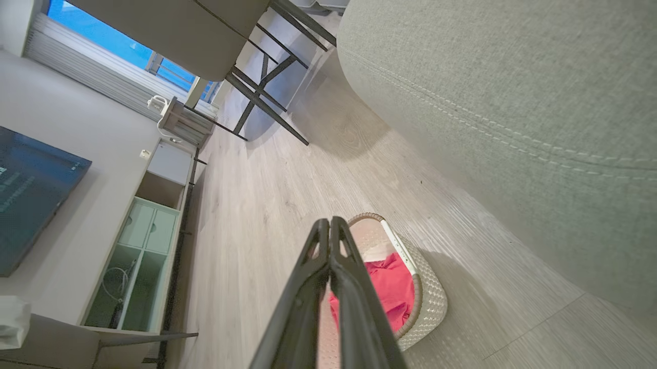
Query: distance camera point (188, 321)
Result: Maybe 140.3 cm.
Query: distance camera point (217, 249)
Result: Maybe 148.7 cm.
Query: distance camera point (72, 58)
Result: Maybe 269.9 cm.
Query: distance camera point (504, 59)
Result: Maybe 17.4 cm.
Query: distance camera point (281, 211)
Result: Maybe 105.6 cm.
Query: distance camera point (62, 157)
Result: Maybe 200.3 cm.
